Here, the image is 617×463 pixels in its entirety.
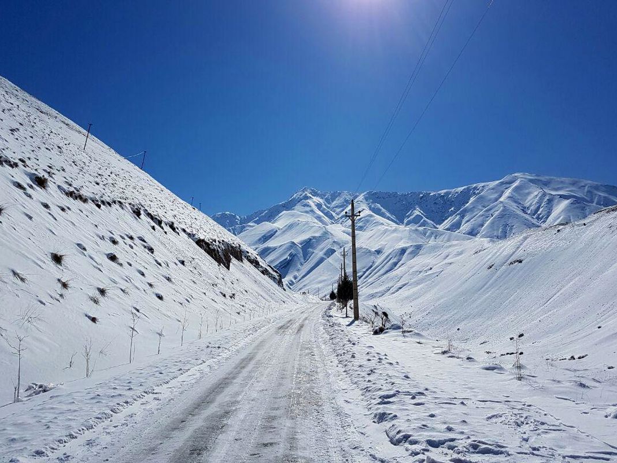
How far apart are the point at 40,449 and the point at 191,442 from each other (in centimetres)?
189

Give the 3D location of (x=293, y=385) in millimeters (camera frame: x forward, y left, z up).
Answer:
(7714, 352, -3524)

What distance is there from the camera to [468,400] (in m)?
6.23

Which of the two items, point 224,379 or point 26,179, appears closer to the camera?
point 224,379

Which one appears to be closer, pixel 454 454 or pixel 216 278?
pixel 454 454

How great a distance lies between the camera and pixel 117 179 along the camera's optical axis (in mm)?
36042

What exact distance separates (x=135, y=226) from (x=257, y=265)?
36786mm

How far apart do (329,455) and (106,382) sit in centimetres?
604

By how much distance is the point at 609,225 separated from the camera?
28.5m

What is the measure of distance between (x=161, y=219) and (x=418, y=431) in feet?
109

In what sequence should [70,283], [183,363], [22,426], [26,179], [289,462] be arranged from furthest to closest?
[26,179] > [70,283] > [183,363] > [22,426] > [289,462]

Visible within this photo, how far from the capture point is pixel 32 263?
11604 millimetres

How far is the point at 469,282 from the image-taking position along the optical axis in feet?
130

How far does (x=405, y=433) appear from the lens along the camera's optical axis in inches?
186

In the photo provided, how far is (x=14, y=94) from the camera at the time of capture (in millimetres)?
47583

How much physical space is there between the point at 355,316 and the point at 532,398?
18240 mm

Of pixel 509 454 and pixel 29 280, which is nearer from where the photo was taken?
pixel 509 454

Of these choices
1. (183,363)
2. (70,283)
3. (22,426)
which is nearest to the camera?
(22,426)

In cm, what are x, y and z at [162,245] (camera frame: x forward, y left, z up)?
(2749, 1206, -113)

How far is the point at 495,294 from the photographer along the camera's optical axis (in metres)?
31.8

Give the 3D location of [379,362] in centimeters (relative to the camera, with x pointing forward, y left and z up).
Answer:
(953, -197, -368)

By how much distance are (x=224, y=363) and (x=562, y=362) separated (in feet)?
36.9

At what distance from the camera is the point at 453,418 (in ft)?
17.2
